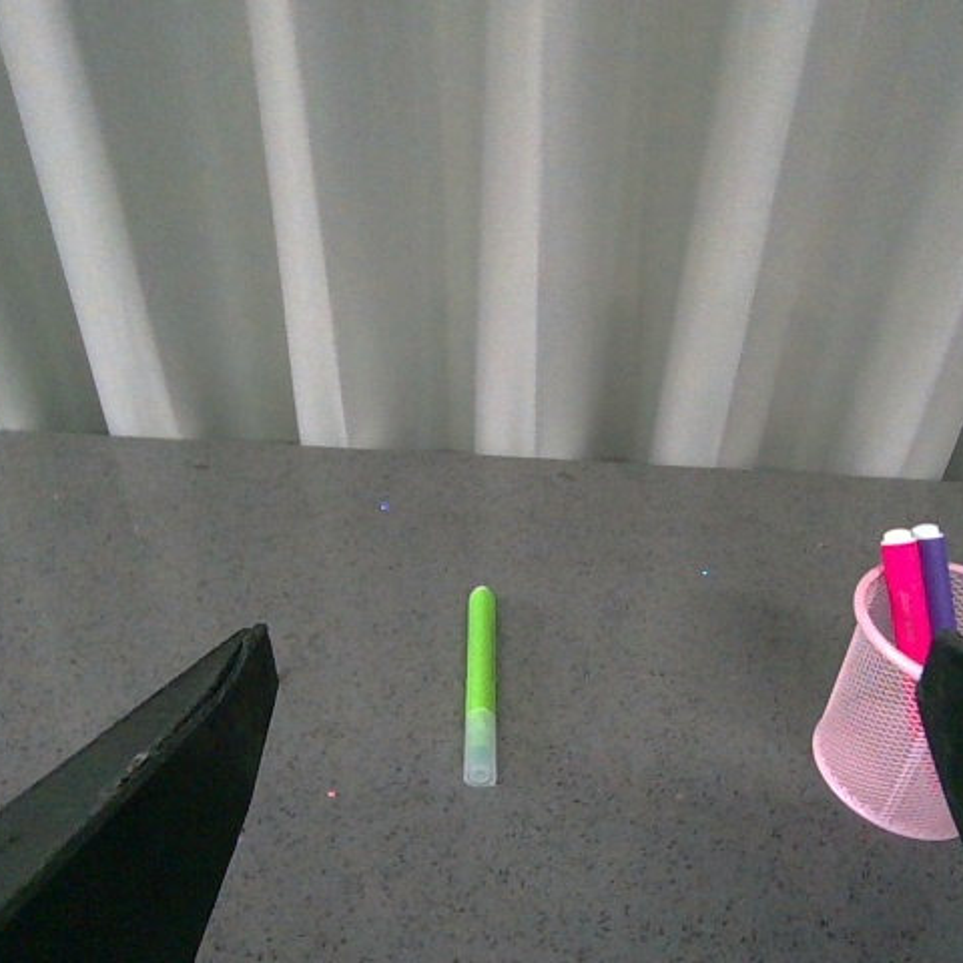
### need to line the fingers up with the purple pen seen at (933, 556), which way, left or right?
Right

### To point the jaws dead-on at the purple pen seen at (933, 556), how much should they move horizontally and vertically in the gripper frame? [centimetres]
Right 17.2 cm and down 12.7 cm

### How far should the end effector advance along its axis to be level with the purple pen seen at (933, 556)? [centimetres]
20.8 cm

